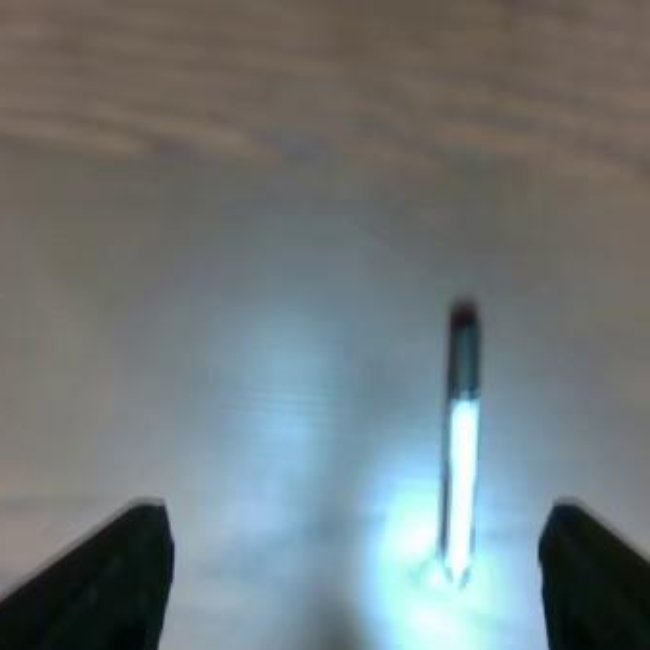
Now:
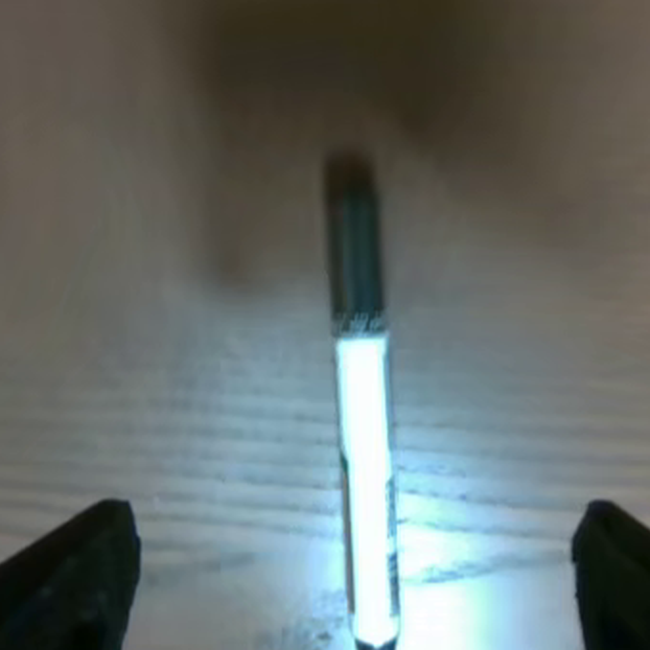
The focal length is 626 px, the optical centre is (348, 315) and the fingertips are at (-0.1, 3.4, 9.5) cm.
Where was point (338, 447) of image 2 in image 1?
[444, 458]
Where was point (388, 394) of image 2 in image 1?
[478, 432]
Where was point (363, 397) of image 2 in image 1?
[464, 435]
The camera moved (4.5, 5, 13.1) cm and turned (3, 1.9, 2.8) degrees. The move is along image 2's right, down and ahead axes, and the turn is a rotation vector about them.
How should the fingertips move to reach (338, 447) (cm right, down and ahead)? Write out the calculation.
In image 1: (444, 458)
Lens distortion: small
Without the rotation = (444, 458) rotated by (-3, -1.9, -2.8) degrees = (432, 488)
Parallax in x = 432 - 338 = 94 px
Pixels from centre = 432 - 348 = 84 px
Depth = (focal length * move right - pixels from centre * move ahead) / parallax = (626 * 4.5 - 84 * 13.1) / 94 = (2817 - 1100.4) / 94 = 1716.6 / 94 = 18.3 cm
Right of the camera = (x - centre x) * depth / focal length = (338 - 348) * 18.3 / 626 = -0.3 cm
Down from the camera = (y - centre y) * depth / focal length = (447 - 315) * 18.3 / 626 = 3.9 cm
Offset = (right, down, depth) - fingertips = (-0.3, 3.9, 18.3) - (-0.1, 3.4, 9.5) = (-0.2, 0.5, 8.8) cm
Between the fingers? no
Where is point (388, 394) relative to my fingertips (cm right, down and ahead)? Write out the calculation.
In image 1: (478, 432)
Lens distortion: small
Without the rotation = (478, 432) rotated by (-3, -1.9, -2.8) degrees = (464, 459)
Parallax in x = 464 - 388 = 76 px
Pixels from centre = 464 - 348 = 116 px
Depth = (focal length * move right - pixels from centre * move ahead) / parallax = (626 * 4.5 - 116 * 13.1) / 76 = (2817 - 1519.6) / 76 = 1297.4 / 76 = 17.1 cm
Right of the camera = (x - centre x) * depth / focal length = (388 - 348) * 17.1 / 626 = 1.1 cm
Down from the camera = (y - centre y) * depth / focal length = (394 - 315) * 17.1 / 626 = 2.2 cm
Offset = (right, down, depth) - fingertips = (1.1, 2.2, 17.1) - (-0.1, 3.4, 9.5) = (1.2, -1.2, 7.6) cm
Between the fingers? no
